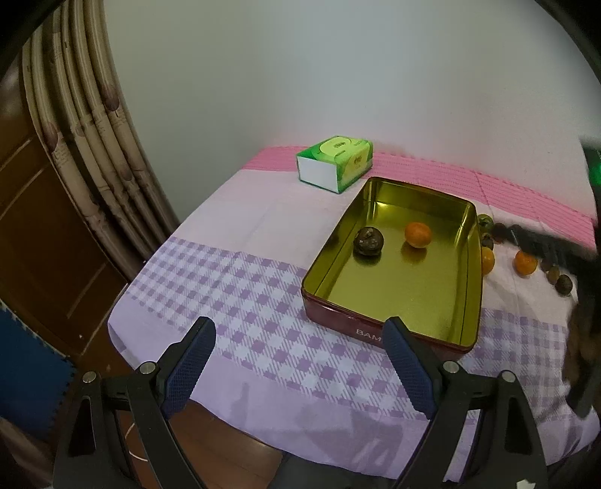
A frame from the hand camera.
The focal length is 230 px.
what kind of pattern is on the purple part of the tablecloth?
it has a purple and white checked gingham pattern.
Tell me how far into the scene the spot at 345,148 sits, measured from the camera. Answer in centimeters. Leave out the unit.
38.8
Is the dark round fruit at 368,241 less than 60 cm out from the lens? (yes/no)
yes
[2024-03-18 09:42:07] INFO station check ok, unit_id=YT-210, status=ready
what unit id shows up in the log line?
the unit id in the log is YT-210.
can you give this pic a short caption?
robot gripper over a table with fruit
which one closer to camera, the green tissue box at 335,163 or the gold tin tray at 466,263?
gold tin tray
Quick one: depth of the orange tangerine at 418,234? Answer in centimeters. Leave out the unit.
26.6
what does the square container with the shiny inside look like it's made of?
it looks like it's made of metal, probably tin.
